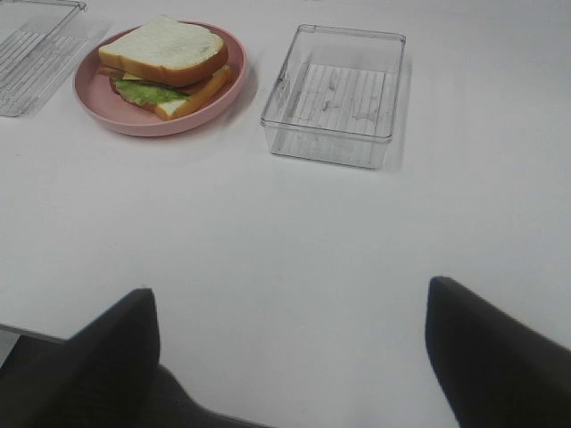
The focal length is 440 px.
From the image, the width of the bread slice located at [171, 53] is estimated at 13cm.
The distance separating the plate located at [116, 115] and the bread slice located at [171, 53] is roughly 10cm.
